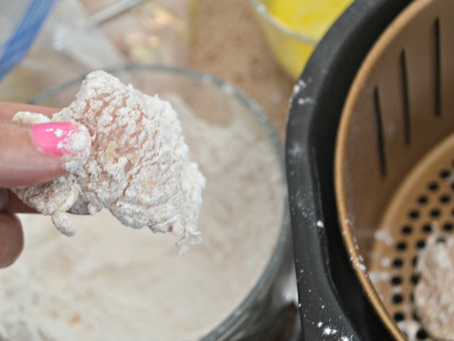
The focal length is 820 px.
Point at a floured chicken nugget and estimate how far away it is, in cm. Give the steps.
Position in the image: (123, 163)
Edges: (19, 112), (199, 236)
Apparent size = √((199 - 19)² + (236 - 112)²) = 219 px
Physical size ≈ 5.3 cm
Depth = focal length · physical size / apparent size = 820 · 5.3 / 219 = 19.8 cm
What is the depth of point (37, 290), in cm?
29.0
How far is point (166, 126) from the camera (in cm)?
20.5
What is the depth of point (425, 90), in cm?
26.7
